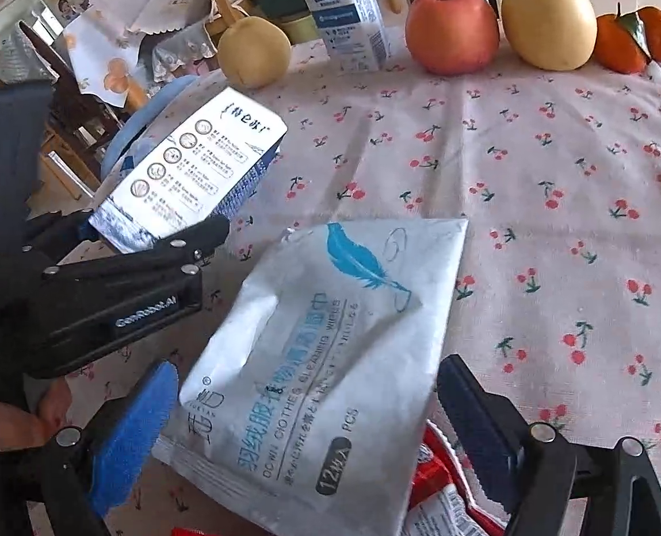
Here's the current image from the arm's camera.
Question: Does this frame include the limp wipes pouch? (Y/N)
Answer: Y

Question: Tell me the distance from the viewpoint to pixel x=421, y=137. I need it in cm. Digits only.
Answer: 20.7

